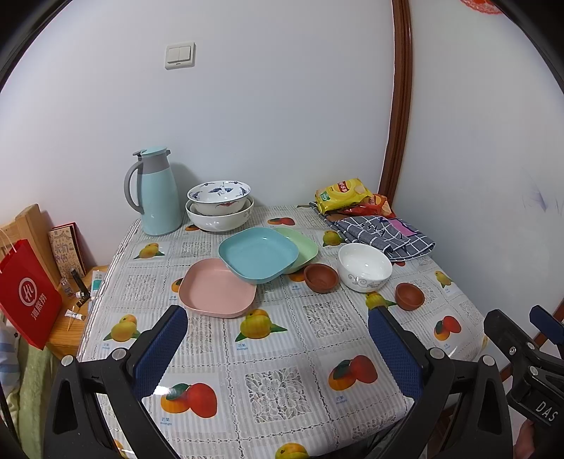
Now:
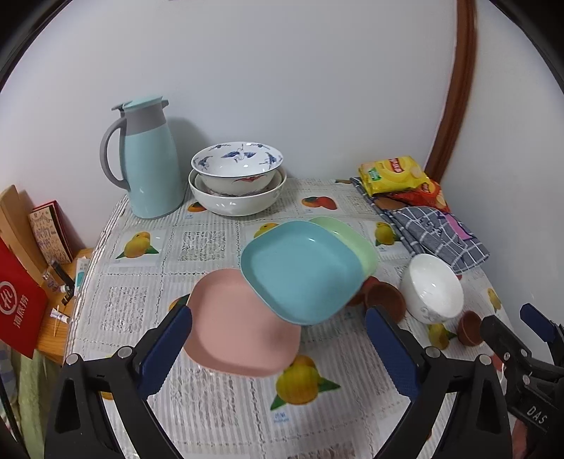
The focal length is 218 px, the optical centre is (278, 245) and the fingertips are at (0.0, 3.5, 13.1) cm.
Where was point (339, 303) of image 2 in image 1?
[280, 270]
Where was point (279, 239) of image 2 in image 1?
[244, 238]
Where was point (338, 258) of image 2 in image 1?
[282, 246]
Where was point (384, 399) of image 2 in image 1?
[324, 340]
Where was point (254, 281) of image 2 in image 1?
[227, 263]
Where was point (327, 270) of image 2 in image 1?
[274, 253]
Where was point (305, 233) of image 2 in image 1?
[261, 234]
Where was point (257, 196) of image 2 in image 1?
[232, 215]
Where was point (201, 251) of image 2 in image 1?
[195, 253]
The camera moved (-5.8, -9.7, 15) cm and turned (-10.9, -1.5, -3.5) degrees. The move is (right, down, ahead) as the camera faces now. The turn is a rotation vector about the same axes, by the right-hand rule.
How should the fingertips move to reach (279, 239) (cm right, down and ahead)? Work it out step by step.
Same point in image 1: (244, 238)
Lens distortion: small
Without the rotation = (244, 238) rotated by (10.9, 1.5, 3.5) degrees = (251, 194)
Parallax in y = 194 − 239 = -45 px
Pixels from centre = 194 − 245 = -51 px
Depth = (focal length × move down − pixels from centre × move ahead) ÷ parallax = (218 × (-9.7) − (-51) × 15) ÷ (-45) = (-2114.6 − (-765)) ÷ (-45) = -1349.6 ÷ (-45) = 30.0 cm
Right of the camera = (x − centre x) × depth ÷ focal length = (279 − 278) × 30.0 ÷ 218 = 0.1 cm
Down from the camera = (y − centre y) × depth ÷ focal length = (239 − 245) × 30.0 ÷ 218 = -0.8 cm
Offset = (right, down, depth) − fingertips = (0.1, -0.8, 30.0) − (0.0, 3.5, 13.1) = (0.1, -4.3, 16.9) cm
Would closing now pinch that exact spot? no
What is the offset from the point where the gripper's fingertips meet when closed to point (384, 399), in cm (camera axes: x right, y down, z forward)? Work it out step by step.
Same point in image 1: (324, 340)
Lens distortion: too large to triangulate
Estimated depth ≈ 19.9 cm
Right of the camera ≈ 13.4 cm
Down from the camera ≈ 19.3 cm
Offset = (right, down, depth) − fingertips = (13.4, 19.3, 19.9) − (0.0, 3.5, 13.1) = (13.4, 15.8, 6.8) cm
Would closing now pinch that exact spot? no
